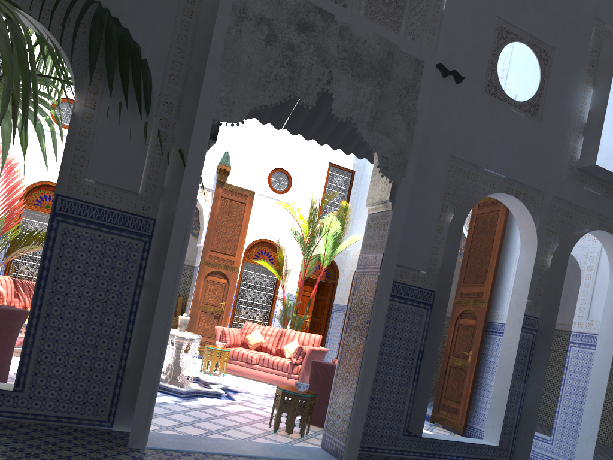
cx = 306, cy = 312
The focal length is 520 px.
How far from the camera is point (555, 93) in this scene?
3.74 m

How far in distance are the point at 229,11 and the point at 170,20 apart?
36 centimetres

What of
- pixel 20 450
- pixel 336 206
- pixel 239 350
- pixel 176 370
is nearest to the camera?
pixel 20 450

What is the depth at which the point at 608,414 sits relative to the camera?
6379mm

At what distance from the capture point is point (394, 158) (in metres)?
2.93

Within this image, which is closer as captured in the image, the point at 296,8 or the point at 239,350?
the point at 296,8

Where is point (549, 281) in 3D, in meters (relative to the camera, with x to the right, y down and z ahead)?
(1.77, -0.23, 3.83)

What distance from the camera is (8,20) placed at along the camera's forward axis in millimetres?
2114

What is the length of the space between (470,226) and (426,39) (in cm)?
274

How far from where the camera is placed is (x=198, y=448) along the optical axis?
265cm

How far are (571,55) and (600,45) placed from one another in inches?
12.6

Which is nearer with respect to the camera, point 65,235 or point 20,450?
point 20,450

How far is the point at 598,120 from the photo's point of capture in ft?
12.5

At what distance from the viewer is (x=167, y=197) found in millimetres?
2739

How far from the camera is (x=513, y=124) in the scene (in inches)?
142

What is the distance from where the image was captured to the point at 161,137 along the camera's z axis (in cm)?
270

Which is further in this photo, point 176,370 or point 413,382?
point 176,370

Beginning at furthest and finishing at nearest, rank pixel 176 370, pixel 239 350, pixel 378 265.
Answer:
pixel 239 350 → pixel 176 370 → pixel 378 265

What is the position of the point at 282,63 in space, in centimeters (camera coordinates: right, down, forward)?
(-12, -125, 263)

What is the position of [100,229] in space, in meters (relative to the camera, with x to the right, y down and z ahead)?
(-1.02, -0.41, 2.61)

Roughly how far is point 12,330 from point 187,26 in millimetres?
2111

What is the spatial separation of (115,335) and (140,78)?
1.29m

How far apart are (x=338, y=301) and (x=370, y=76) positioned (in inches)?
222
